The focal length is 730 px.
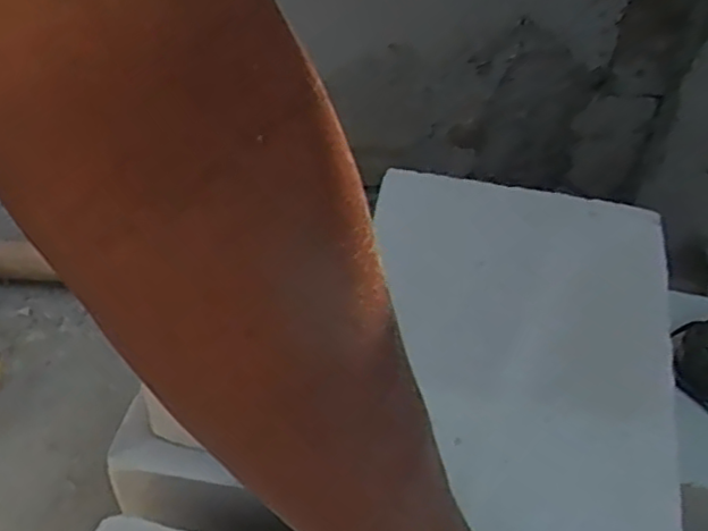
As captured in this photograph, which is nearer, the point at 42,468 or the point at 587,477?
the point at 587,477

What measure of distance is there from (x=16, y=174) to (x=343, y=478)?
0.441ft

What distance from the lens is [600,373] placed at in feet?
1.543

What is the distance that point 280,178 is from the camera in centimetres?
18.8

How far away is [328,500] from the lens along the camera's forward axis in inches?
9.48

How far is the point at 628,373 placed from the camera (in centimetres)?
47.1

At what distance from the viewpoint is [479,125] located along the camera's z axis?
1.337m

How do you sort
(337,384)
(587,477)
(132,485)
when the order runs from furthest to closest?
(132,485) > (587,477) > (337,384)

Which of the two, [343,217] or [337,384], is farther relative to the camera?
[337,384]

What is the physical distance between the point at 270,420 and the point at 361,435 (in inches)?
1.34

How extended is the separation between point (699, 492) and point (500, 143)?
90.7 cm

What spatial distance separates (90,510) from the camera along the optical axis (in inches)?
34.38

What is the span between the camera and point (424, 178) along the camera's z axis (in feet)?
1.849

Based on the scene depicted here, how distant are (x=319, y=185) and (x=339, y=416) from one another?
2.96 inches

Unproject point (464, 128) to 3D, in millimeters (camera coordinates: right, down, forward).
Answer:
(205, -253, 1356)

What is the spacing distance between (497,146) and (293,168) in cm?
121.5

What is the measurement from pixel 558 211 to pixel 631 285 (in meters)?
0.073

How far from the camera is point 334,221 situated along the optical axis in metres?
0.199

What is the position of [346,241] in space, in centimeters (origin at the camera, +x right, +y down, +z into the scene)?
(-0.2, -0.7, 20.4)

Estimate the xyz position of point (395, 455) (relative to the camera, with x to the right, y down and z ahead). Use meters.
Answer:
(0.014, 0.064, 0.248)

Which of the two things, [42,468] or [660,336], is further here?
[42,468]

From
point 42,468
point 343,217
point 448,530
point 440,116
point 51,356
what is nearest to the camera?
point 343,217

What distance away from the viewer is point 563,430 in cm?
43.6
